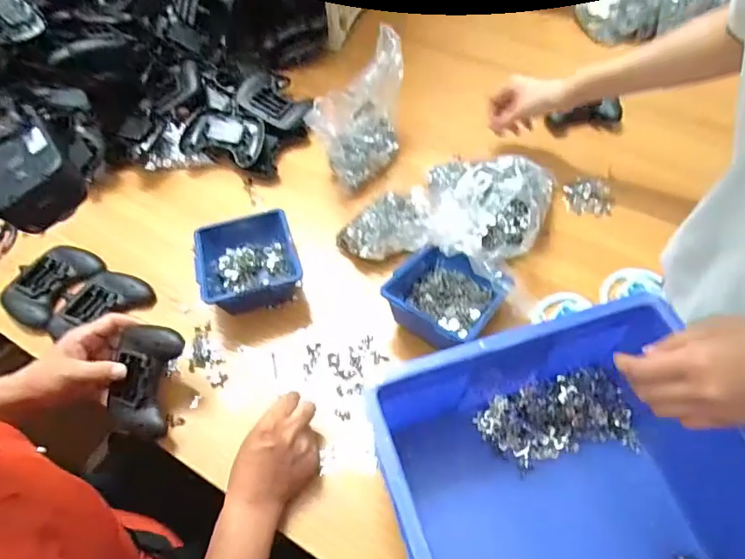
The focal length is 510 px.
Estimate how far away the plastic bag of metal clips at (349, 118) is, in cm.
74.9
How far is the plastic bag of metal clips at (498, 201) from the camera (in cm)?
70.0
